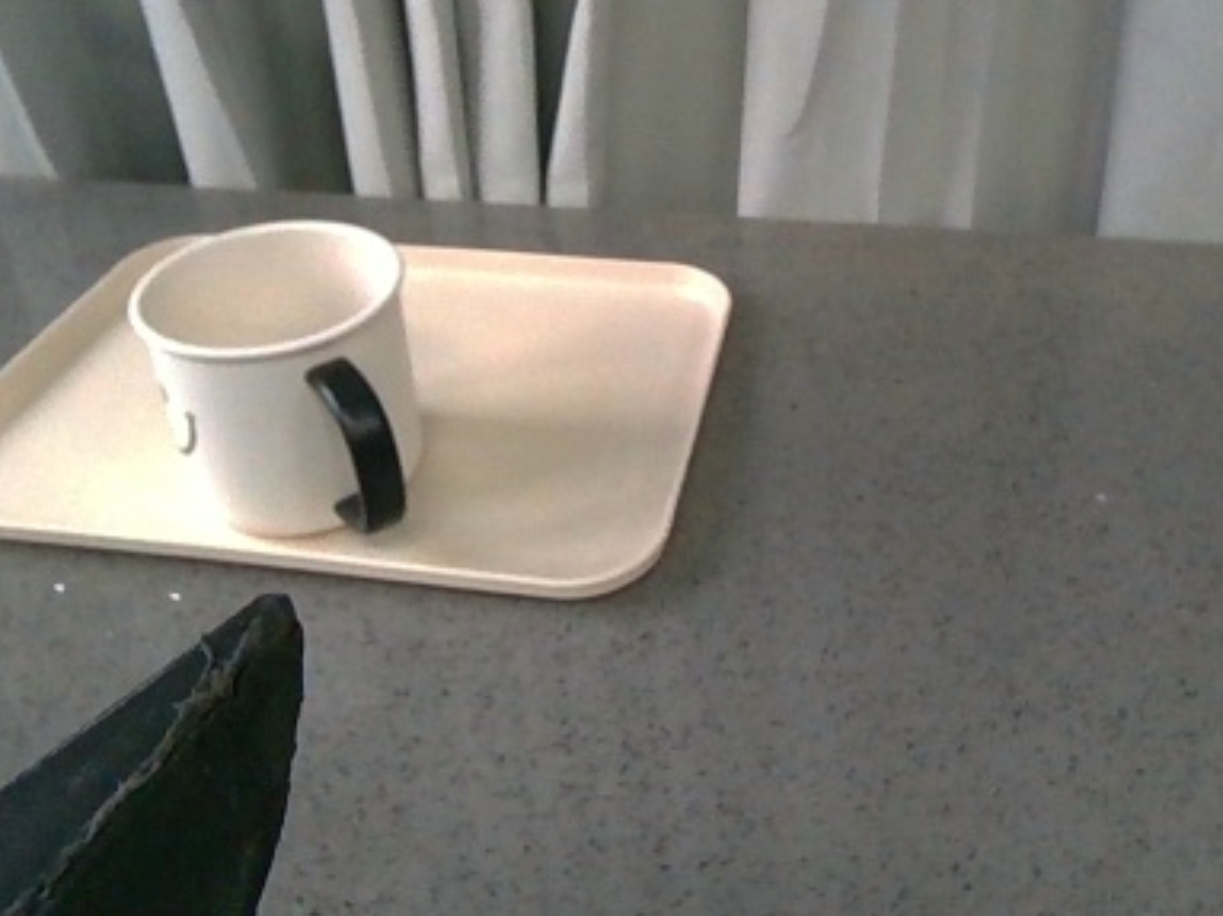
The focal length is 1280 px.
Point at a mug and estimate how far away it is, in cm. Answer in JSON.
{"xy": [311, 352], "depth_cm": 42.5}
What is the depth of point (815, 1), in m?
0.60
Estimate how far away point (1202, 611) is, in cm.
44.1
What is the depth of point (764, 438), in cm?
52.9
